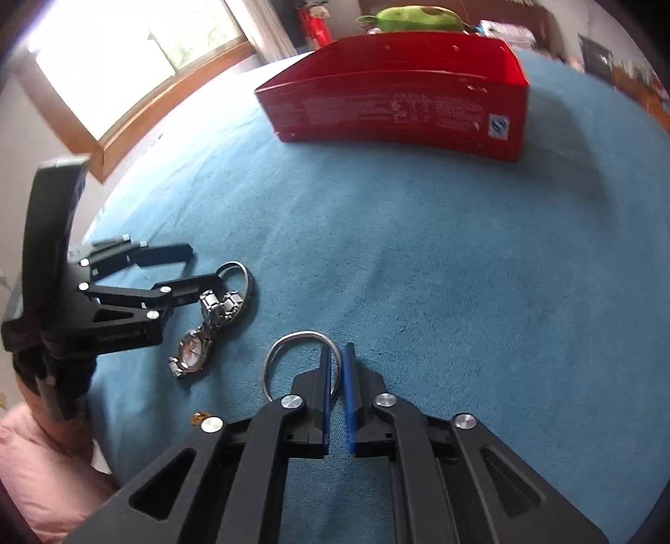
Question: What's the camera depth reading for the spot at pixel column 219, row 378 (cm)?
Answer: Somewhere near 14.5cm.

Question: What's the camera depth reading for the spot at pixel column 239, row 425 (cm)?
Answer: Somewhere near 7.2cm.

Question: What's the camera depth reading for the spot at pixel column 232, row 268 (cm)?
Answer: Somewhere near 18.1cm.

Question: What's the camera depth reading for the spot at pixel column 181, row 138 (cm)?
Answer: Somewhere near 42.7cm.

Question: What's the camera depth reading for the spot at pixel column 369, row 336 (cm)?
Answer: Somewhere near 13.0cm.

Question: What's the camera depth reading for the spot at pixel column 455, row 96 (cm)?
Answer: Somewhere near 12.7cm.

